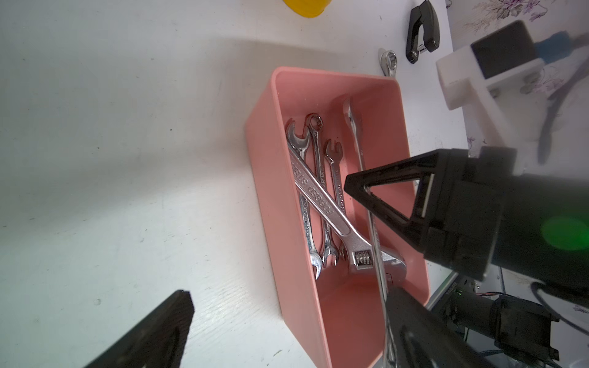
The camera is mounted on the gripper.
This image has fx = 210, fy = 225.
From the end effector fingertips to the storage box located at column 307, row 93 it is 16 centimeters.
From the fingertips, the distance to the long silver wrench located at column 356, row 244 comes to 17 centimeters.
